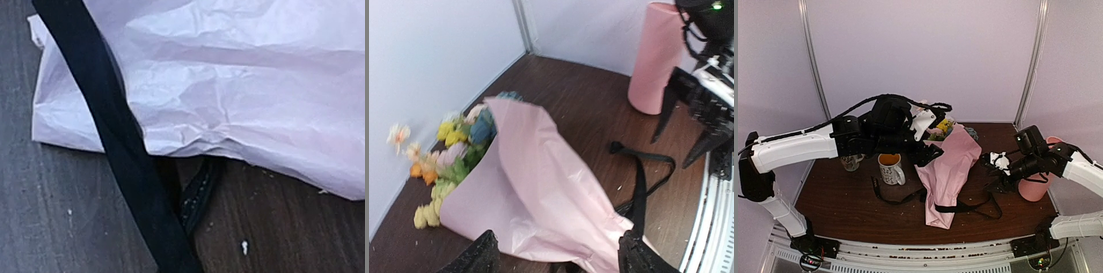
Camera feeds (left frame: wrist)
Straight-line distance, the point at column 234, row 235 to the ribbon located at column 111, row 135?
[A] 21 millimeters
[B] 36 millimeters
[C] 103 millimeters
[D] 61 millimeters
C
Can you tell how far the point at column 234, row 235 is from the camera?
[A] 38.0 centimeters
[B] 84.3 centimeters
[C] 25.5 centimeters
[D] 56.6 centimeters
C
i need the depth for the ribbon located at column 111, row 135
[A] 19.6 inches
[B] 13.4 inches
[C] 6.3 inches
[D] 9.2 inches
D
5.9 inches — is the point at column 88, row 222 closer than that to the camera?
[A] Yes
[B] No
B
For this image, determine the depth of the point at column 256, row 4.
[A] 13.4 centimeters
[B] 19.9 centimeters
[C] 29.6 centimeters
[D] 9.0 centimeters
B
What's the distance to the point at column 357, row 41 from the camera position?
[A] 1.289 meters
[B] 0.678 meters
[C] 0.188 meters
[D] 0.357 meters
C
